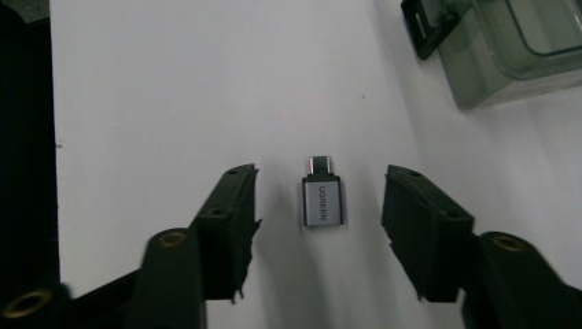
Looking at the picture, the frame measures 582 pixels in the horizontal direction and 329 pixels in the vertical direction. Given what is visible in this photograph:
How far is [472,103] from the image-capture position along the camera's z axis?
0.375 feet

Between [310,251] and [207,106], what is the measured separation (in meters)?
0.073

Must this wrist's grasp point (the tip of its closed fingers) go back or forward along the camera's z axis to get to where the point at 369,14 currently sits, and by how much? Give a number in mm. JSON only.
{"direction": "forward", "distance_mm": 20}

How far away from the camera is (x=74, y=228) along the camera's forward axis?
11.8 cm

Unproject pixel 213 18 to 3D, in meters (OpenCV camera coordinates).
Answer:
(-0.035, -0.067, 0.135)

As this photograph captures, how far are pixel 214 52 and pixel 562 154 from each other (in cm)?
14.8

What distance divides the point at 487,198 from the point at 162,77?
5.61 inches

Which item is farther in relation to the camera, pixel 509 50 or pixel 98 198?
pixel 98 198

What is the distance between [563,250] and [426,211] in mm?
83

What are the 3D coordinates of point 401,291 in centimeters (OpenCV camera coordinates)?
(4.1, 4.6, 10.8)

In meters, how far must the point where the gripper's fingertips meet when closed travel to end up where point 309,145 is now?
0.017

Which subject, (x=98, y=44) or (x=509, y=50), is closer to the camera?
(x=509, y=50)

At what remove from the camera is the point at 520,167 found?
116 millimetres

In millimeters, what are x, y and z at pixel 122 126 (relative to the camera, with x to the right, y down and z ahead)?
(-71, -16, 126)

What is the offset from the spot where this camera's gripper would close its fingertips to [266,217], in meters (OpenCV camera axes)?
(-0.018, 0.014, 0.004)

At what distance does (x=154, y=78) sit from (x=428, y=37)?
0.372ft

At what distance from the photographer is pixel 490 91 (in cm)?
10.2

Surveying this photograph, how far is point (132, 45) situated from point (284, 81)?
0.072 m

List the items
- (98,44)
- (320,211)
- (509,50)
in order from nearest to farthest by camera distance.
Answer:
(509,50), (320,211), (98,44)

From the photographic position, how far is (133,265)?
0.376 feet

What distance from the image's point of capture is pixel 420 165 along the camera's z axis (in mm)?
118

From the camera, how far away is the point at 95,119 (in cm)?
12.7

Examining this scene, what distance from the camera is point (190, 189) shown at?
0.392 feet

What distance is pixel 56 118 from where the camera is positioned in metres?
0.128

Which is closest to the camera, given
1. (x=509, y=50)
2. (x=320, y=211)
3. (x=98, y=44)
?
(x=509, y=50)

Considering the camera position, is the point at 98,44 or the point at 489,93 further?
the point at 98,44

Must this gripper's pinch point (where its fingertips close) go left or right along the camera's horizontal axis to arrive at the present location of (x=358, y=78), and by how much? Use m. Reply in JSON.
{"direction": "right", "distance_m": 0.020}
